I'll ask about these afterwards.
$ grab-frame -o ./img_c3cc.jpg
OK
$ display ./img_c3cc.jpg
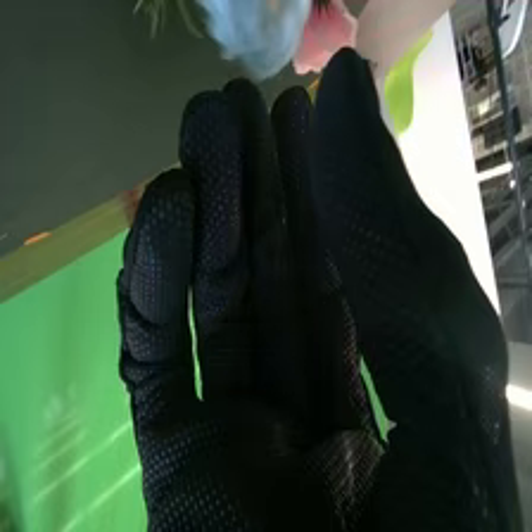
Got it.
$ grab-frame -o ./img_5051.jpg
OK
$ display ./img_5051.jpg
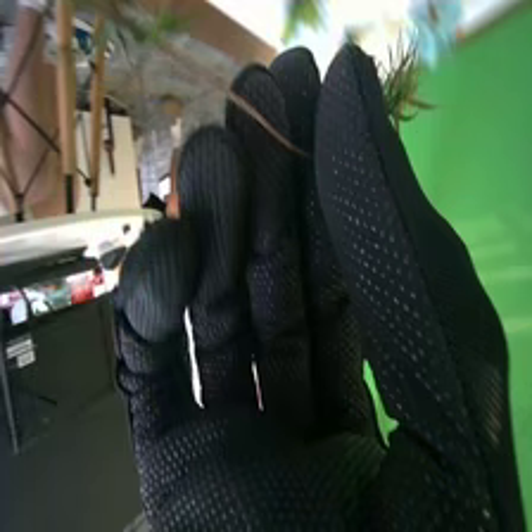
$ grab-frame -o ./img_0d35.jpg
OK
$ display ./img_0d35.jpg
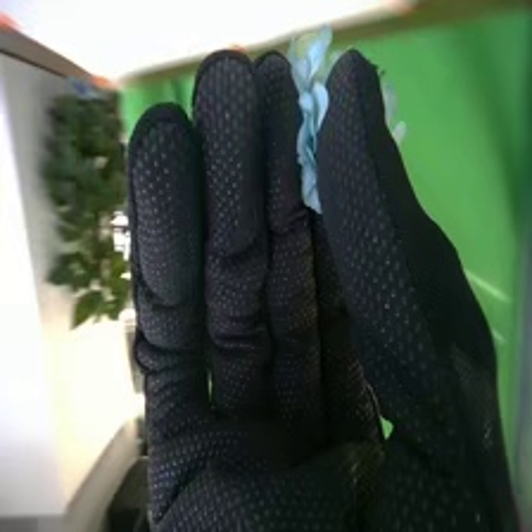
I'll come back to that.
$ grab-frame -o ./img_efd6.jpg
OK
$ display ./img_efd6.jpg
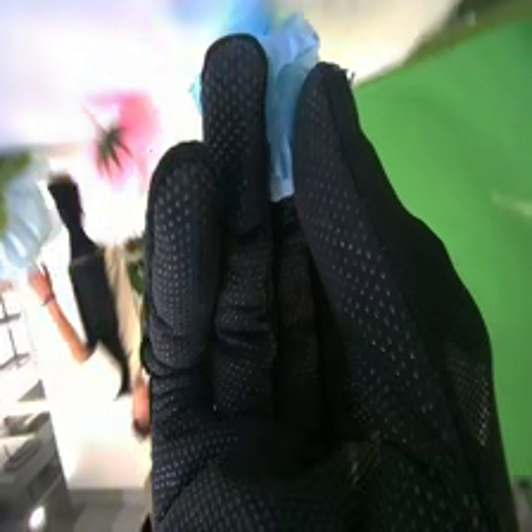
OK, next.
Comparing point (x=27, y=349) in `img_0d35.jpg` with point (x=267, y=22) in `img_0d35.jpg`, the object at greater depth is point (x=27, y=349) in `img_0d35.jpg`.
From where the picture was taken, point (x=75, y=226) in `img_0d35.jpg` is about 2547 mm away.
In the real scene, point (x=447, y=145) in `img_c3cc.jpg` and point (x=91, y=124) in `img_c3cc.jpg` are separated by 2845 mm, point to point.
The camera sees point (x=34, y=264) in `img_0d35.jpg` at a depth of 2266 mm.
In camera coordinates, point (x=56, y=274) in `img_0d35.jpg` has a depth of 2450 mm.
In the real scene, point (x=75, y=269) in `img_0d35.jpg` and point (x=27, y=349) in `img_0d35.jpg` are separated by 527 mm, point to point.
